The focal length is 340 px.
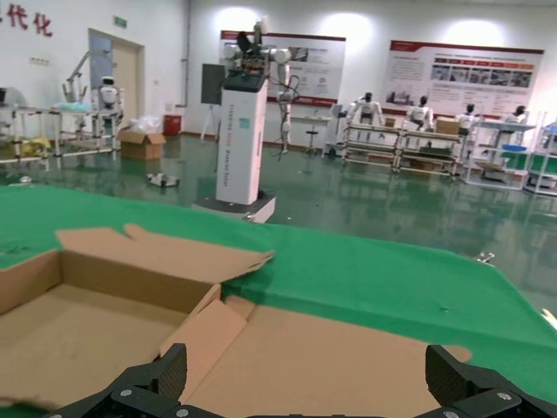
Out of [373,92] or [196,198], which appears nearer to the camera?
[196,198]

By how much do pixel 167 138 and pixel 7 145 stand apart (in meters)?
2.980

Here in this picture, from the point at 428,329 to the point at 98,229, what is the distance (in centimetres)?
59.1

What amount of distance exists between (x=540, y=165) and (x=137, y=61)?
705.0 cm

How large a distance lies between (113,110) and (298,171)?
307.3 centimetres

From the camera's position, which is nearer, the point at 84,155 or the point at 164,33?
the point at 84,155

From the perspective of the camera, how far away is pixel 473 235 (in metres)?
3.240

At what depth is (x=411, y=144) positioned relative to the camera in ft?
19.499

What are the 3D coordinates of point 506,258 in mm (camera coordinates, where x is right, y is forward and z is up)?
(1876, 2796, -390)

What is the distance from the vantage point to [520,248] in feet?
9.930

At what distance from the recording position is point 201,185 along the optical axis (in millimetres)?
4166

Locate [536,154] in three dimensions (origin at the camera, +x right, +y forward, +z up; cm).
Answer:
(382.7, 503.6, 84.4)

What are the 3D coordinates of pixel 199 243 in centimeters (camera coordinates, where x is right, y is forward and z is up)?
(-16.1, 68.2, -6.5)

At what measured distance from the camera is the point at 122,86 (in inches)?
242.76

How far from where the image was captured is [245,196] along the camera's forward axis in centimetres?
264.8

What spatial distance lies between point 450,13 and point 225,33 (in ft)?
13.525

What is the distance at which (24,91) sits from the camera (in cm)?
484.1

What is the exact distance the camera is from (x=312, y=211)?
141.03 inches

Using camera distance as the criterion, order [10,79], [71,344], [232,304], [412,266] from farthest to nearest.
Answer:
[10,79]
[412,266]
[232,304]
[71,344]

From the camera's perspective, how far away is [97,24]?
5.541 metres

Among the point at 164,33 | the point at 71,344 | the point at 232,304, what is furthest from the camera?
the point at 164,33

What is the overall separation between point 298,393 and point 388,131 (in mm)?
6065

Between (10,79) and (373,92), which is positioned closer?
(10,79)
